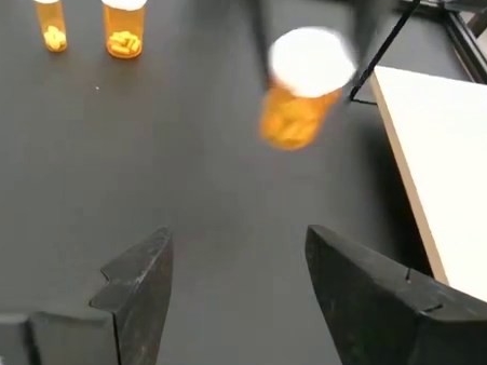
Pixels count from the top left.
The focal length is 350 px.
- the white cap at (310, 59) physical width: 4.3 cm
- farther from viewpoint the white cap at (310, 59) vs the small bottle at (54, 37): The small bottle
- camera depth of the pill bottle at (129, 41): 36.2 cm
